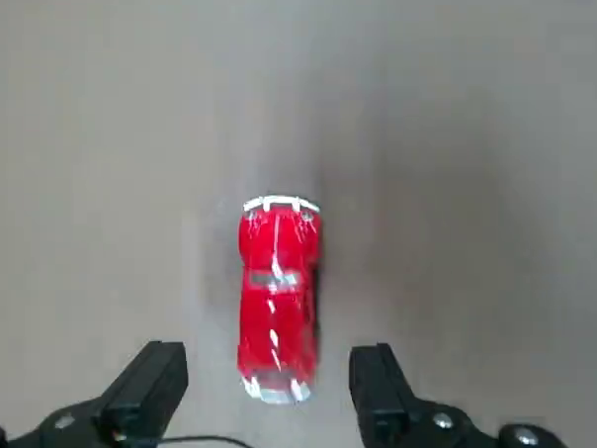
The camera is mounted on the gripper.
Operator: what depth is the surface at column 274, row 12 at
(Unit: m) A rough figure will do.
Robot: Close to 0.22 m.
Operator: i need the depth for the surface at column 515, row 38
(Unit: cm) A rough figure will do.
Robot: Somewhere near 21 cm.
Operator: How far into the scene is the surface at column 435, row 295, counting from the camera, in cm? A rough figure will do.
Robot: Maybe 22 cm.
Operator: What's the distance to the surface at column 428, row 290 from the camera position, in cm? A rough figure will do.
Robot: 22 cm or so.
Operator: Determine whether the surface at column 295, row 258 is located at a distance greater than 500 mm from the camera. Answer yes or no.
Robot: no
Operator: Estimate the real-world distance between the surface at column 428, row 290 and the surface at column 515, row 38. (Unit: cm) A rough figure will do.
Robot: Around 15 cm.
